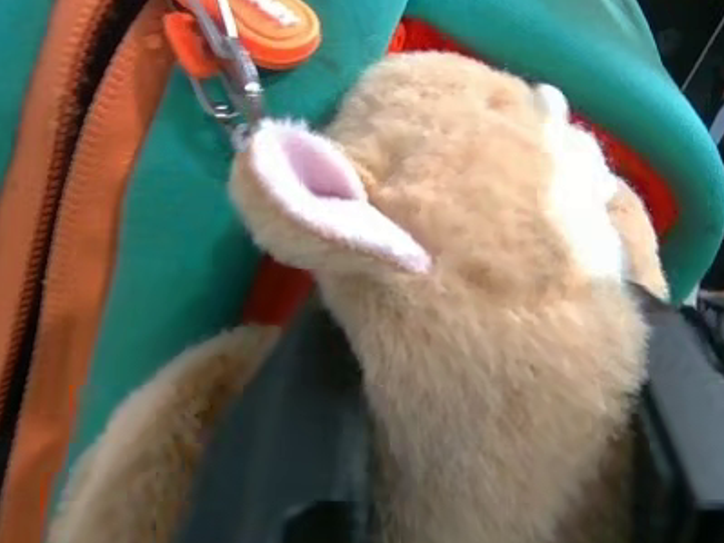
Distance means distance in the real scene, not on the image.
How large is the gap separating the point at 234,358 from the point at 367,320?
0.071 feet

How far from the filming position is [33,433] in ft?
0.338

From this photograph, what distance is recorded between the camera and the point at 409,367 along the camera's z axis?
64 mm

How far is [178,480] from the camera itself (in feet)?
0.249

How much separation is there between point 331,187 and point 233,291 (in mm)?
29

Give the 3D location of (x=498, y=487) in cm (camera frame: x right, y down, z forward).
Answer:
(1.3, 2.0, 6.5)

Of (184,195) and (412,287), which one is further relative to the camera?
(184,195)

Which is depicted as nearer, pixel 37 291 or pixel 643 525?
pixel 643 525

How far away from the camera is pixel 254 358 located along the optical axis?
82 millimetres

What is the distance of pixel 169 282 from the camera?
9.4 centimetres

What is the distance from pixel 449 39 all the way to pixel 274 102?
4.0cm

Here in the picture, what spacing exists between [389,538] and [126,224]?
52mm

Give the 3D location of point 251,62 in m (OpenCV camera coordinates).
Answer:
(-0.014, -0.027, 0.091)

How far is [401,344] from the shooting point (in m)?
0.065

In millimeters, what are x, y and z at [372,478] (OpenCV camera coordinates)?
(1, 19, 66)

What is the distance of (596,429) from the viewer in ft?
0.208

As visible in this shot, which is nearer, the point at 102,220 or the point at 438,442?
the point at 438,442

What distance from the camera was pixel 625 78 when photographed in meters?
0.121

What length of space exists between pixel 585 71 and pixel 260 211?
0.076 metres

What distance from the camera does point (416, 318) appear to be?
0.065m
